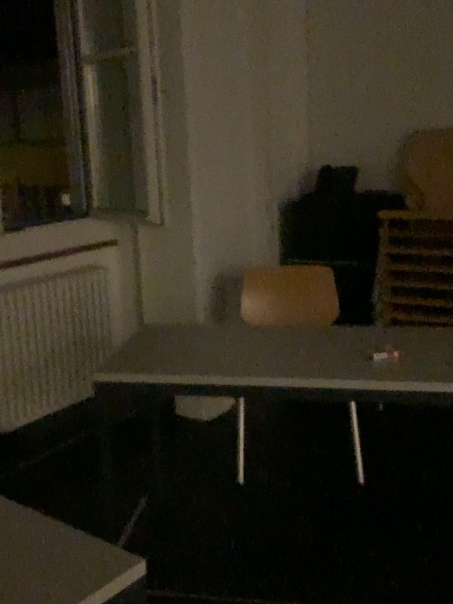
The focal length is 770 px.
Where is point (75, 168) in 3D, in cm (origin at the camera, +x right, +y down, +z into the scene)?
(-76, -67, 381)

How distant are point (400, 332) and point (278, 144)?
1820mm

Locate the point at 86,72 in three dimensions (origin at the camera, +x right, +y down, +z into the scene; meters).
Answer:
(-0.68, -1.12, 3.67)

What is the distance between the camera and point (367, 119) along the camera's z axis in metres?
4.19

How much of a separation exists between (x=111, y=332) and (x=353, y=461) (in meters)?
1.37

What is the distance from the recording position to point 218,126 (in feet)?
12.5

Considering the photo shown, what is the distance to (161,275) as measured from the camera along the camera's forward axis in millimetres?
3797

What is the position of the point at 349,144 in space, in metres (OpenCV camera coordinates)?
(0.69, -0.88, 4.28)

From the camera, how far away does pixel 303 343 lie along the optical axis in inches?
109

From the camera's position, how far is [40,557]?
1.35 meters

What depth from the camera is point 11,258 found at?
3.44m

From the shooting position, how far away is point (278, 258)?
4.26 meters

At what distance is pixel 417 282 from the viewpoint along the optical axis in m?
3.64

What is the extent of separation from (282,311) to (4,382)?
1.27m

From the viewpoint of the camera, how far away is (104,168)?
12.3 feet
